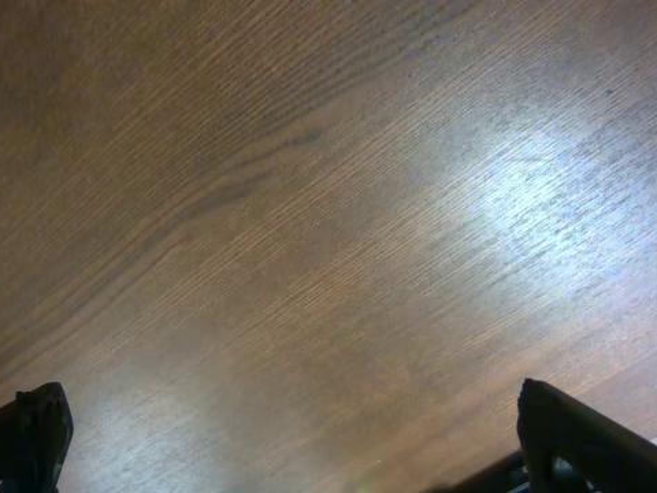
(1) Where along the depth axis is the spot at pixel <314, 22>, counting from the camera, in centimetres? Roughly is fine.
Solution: 22 cm from the camera.
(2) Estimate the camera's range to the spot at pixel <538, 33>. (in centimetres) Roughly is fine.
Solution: It's 24 cm away.
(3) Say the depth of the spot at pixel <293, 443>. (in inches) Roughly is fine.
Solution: The camera is 14 in from the spot at pixel <293, 443>.
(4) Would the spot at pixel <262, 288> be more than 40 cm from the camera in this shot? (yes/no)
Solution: No
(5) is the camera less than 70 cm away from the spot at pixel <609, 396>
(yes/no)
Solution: Yes
